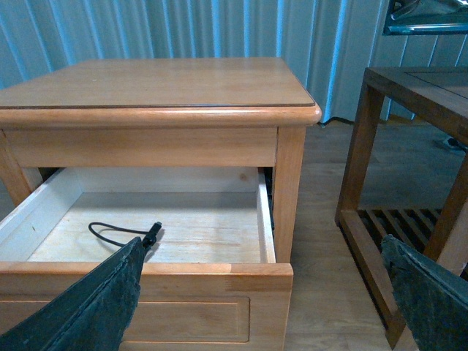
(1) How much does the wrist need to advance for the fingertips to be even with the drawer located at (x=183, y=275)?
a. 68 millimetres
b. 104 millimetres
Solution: b
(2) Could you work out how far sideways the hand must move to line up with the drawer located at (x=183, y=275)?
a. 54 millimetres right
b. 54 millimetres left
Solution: b
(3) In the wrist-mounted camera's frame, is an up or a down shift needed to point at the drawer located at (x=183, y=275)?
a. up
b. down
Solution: b
